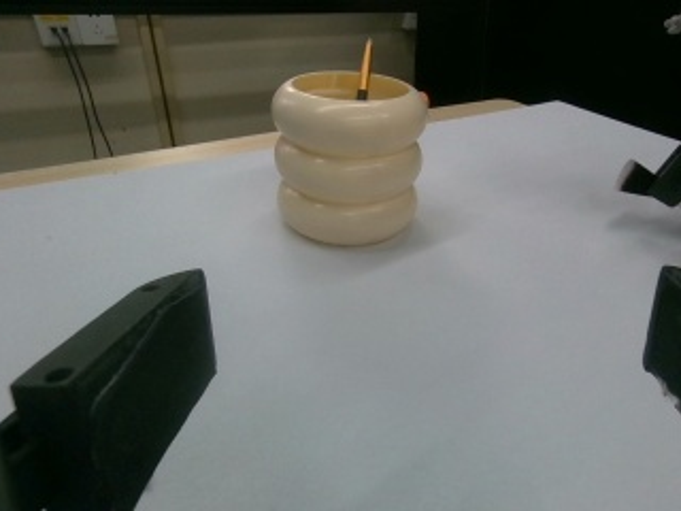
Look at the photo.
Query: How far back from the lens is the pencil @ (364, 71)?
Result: Roughly 329 mm
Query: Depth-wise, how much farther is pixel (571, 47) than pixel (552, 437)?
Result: Roughly 945 mm
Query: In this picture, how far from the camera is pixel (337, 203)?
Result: Roughly 303 mm
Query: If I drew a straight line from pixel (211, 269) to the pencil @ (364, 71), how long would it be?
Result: Roughly 174 mm
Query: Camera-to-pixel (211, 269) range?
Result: Roughly 299 mm
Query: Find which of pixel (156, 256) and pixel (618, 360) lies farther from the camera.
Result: Pixel (156, 256)
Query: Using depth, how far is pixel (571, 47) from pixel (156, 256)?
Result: Roughly 1222 mm
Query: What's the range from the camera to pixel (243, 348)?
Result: Roughly 242 mm
